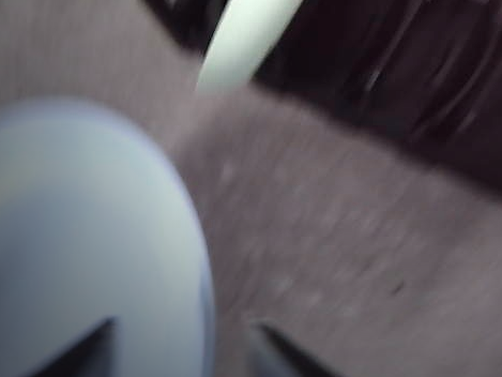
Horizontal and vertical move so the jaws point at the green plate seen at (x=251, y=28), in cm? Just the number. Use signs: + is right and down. (2.9, -8.1)
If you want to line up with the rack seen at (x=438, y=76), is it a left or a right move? right
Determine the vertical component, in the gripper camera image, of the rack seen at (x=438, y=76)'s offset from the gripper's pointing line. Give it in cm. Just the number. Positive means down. -5.4
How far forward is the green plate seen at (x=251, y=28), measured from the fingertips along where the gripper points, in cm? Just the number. 13.2
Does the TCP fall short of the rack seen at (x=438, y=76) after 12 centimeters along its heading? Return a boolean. True
